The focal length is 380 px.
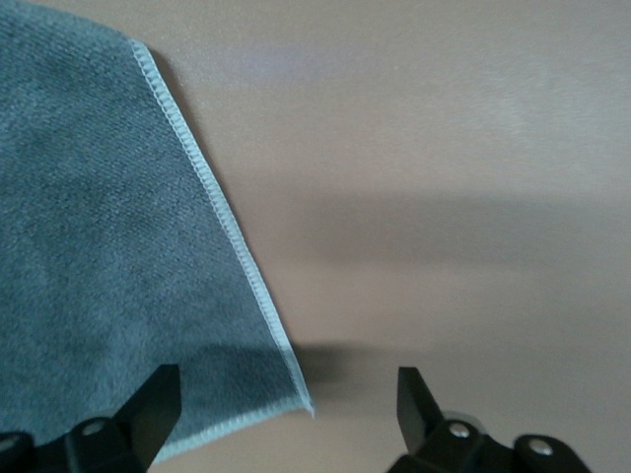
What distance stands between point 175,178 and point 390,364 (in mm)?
122

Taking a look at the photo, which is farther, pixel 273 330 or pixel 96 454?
pixel 273 330

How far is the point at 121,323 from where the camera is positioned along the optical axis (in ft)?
0.54

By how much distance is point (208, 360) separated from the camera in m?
0.17

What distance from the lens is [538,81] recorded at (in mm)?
148

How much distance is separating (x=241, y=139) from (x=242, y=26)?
0.04m

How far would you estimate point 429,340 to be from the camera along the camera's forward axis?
17.0 cm

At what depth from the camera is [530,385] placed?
0.580 ft

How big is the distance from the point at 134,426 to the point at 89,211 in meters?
0.09

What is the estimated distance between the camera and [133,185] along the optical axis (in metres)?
0.15

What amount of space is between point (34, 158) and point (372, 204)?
5.30 inches

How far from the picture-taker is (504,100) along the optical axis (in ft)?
0.49

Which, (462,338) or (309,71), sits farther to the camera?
(462,338)

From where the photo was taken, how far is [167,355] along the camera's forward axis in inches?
6.61

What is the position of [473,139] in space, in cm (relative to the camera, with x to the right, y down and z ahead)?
(6.2, -4.0, 15.2)

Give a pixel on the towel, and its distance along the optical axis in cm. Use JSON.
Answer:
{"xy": [109, 256], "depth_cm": 15.7}

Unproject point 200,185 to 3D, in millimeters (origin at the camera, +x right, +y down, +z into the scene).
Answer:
(-47, -21, 152)

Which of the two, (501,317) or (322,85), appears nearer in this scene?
(322,85)
